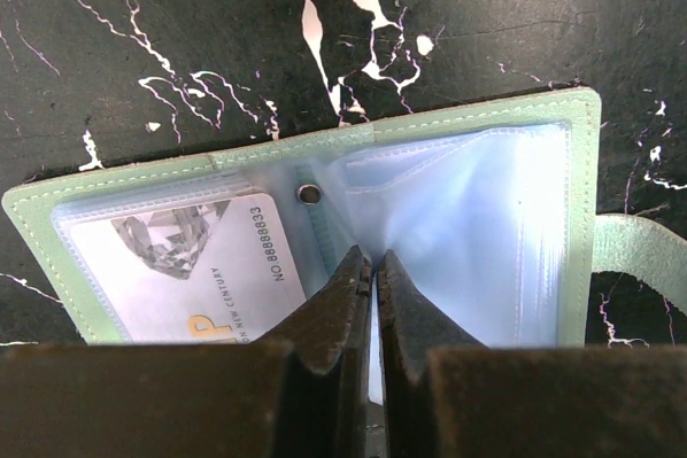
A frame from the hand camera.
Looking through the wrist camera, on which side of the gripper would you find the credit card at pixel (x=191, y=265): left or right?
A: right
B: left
B
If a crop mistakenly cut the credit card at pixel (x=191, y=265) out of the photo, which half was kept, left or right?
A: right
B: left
A
